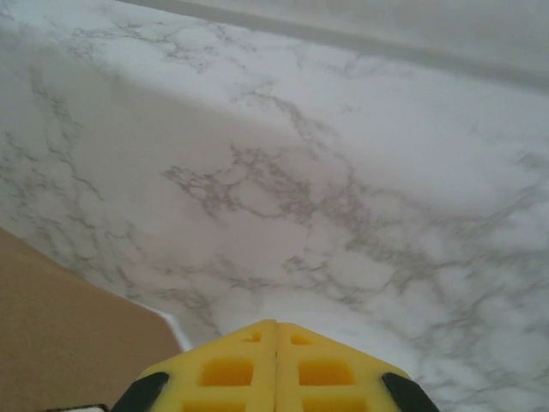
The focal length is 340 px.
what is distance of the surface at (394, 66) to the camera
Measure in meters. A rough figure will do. 0.28 meters
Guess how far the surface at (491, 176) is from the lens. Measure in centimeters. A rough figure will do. 23 centimeters
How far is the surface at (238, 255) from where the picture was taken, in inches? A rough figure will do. 9 inches
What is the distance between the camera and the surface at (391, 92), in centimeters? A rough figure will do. 27 centimeters
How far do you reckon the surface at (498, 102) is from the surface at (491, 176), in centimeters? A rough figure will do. 7 centimeters
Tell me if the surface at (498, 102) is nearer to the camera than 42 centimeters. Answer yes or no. yes
